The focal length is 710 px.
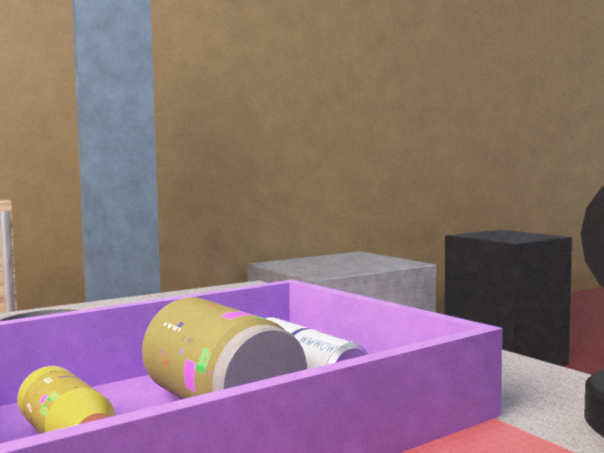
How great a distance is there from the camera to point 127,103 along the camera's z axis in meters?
2.226

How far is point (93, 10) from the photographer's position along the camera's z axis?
2148 millimetres

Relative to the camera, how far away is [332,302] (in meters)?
0.744

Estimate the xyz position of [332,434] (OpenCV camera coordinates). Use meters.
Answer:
(0.020, 0.141, 0.482)

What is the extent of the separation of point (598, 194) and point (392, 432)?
0.239m

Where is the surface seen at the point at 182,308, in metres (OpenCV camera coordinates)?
(-0.104, 0.071, 0.622)

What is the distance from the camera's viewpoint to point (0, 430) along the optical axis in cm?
57.5

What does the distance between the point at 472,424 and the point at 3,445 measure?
35.7 centimetres

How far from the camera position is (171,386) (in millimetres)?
599

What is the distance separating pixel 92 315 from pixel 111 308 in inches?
0.77

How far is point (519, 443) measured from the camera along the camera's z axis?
0.534m

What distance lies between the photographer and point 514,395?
2.115 ft

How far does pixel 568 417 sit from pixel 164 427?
35.4 centimetres

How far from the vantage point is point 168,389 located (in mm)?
615
